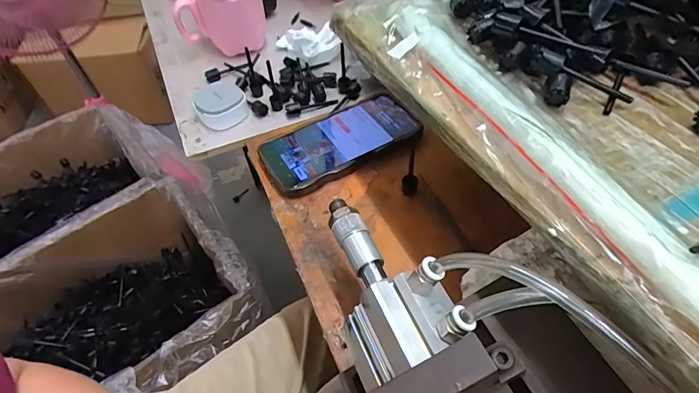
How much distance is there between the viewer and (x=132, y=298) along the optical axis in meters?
0.758

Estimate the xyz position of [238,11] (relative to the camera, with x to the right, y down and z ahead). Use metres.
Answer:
(-0.134, -0.223, 0.500)

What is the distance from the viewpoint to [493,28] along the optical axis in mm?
278

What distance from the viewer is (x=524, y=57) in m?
0.273

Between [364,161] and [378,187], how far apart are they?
0.107 ft

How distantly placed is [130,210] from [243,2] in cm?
46.9

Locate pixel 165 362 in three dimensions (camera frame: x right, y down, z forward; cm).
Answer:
(-26.2, 23.6, 58.8)

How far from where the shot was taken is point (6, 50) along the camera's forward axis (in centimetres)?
83.3

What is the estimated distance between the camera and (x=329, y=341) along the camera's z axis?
31.5 centimetres

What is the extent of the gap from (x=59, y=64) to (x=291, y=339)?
118.2 cm

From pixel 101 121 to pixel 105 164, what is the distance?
5.43 inches

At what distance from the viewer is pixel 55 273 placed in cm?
74.3

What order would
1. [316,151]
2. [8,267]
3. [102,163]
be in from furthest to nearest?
1. [102,163]
2. [8,267]
3. [316,151]

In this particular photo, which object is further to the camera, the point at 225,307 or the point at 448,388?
the point at 225,307

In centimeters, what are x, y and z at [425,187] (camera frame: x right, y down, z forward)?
(7.2, -0.8, 39.1)

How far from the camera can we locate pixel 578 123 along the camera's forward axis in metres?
0.251

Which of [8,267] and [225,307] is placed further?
[8,267]

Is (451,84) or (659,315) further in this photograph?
(451,84)

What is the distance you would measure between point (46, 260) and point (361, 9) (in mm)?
696

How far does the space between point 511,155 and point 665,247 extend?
84 mm

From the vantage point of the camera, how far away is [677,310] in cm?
16.9

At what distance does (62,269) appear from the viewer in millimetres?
747

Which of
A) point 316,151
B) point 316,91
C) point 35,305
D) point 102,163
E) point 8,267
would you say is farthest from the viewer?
point 102,163
